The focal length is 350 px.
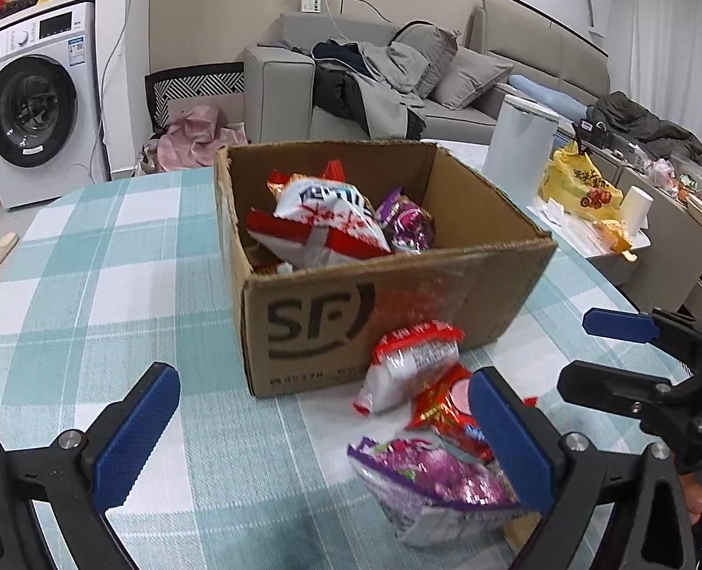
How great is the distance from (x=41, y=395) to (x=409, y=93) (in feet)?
7.026

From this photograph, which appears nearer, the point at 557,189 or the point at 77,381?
the point at 77,381

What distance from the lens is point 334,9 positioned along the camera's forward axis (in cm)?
209.8

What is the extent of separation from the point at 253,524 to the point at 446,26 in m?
3.332

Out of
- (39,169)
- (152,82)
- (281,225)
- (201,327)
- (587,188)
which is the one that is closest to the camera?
(281,225)

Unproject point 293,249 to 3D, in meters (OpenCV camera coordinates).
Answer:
(-0.040, -0.025, 0.240)

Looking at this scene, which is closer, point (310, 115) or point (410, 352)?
point (410, 352)

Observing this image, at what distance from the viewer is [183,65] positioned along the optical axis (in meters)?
2.030

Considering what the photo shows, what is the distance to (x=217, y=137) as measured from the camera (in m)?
2.136

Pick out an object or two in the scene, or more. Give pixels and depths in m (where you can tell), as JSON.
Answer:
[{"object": "red pack", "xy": [445, 409], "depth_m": 0.253}, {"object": "purple bag", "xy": [434, 482]}, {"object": "yellow bag", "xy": [580, 190], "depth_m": 0.922}, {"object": "white-and-red pack", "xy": [411, 364], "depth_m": 0.229}, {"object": "cardboard box", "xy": [333, 319], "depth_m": 0.221}, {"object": "washing machine", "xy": [35, 111]}]

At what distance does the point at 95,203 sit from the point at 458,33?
2.554m

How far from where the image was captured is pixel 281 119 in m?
1.539

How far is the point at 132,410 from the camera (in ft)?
0.253

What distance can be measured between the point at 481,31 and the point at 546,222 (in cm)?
231.5

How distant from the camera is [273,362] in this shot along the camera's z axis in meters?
0.236

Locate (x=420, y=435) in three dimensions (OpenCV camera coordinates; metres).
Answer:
(0.059, 0.124, 0.263)

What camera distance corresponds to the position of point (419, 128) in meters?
1.702

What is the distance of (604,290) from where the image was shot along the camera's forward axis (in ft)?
1.522
